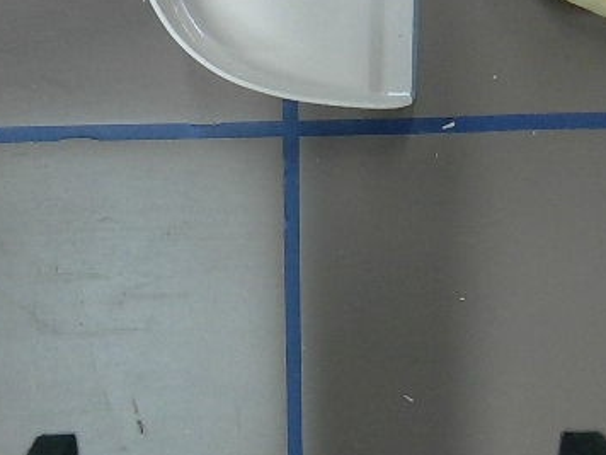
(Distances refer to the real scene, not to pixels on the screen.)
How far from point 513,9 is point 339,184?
0.486 feet

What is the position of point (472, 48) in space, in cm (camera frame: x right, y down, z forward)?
(10.3, -10.9, 49.4)

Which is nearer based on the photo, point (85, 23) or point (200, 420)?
point (85, 23)

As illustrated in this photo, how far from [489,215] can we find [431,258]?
0.04 m

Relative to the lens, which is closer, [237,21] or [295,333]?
[237,21]

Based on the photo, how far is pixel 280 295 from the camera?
20.09 inches

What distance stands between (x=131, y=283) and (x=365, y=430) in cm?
18.0

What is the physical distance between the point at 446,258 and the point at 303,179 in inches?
4.08

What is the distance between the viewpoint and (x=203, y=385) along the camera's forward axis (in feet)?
1.70

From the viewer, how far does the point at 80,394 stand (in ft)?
1.69

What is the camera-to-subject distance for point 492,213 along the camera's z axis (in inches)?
19.97

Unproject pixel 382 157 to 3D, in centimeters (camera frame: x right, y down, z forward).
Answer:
(4.9, -4.3, 50.0)

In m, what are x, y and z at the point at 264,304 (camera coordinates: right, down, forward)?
(-0.025, 0.049, 0.511)

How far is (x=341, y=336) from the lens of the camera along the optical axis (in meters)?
0.52

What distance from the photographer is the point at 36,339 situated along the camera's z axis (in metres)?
0.51

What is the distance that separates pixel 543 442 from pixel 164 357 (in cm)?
25.5

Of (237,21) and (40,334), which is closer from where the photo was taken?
(237,21)

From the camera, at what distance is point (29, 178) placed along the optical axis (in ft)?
1.62

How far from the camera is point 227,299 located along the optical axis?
0.51 meters

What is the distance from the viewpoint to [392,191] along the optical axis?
0.50m

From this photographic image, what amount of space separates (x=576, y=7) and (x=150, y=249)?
0.30 meters
